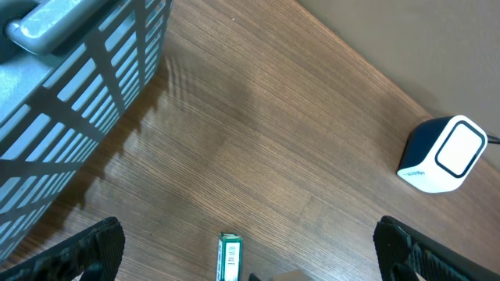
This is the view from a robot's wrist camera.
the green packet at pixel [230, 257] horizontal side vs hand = Left
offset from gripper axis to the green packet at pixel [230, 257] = 25 millimeters left and 199 millimeters down
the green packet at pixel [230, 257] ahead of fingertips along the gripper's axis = 150 millimeters
